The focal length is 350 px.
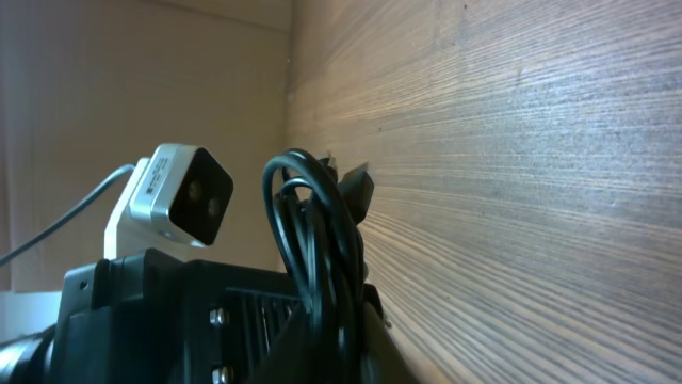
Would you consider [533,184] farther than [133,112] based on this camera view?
No

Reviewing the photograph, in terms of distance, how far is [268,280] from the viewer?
0.139m

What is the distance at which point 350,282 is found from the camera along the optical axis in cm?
8.8

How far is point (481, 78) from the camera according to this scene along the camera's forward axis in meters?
0.274

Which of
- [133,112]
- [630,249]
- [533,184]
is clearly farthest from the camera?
[133,112]

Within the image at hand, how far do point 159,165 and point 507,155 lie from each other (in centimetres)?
22.4

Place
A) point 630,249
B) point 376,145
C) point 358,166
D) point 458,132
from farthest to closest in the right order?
point 358,166 → point 376,145 → point 458,132 → point 630,249

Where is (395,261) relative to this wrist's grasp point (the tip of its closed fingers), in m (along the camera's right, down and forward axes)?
(0.065, 0.043, 0.287)

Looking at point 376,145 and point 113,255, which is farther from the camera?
point 376,145

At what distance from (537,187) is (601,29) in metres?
0.095

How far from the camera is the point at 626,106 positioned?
0.585ft

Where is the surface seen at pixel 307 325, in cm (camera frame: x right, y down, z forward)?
(-0.7, 3.0, 7.7)

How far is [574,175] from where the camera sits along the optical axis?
0.202 meters

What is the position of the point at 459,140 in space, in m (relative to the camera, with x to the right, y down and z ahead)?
(0.104, -0.043, 0.294)

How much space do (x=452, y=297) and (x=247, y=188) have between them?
691 mm

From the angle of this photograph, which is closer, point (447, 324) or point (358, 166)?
point (447, 324)

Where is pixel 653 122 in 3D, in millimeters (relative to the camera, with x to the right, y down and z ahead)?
(155, -34, 167)

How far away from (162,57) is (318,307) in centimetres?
89.7

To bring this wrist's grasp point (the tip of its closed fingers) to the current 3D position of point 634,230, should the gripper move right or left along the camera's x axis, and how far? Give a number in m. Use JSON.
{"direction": "right", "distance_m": 0.150}

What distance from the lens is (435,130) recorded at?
32.5 cm

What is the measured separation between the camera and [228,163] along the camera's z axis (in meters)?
0.873

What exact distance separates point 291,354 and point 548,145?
21.9 cm

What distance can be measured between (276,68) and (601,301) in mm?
849

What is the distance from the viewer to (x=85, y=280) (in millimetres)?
115

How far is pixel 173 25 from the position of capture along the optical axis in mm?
803

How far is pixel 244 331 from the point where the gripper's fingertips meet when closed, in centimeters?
5.2

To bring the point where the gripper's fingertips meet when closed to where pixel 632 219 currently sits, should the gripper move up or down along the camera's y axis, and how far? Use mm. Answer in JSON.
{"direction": "up", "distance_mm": 21}
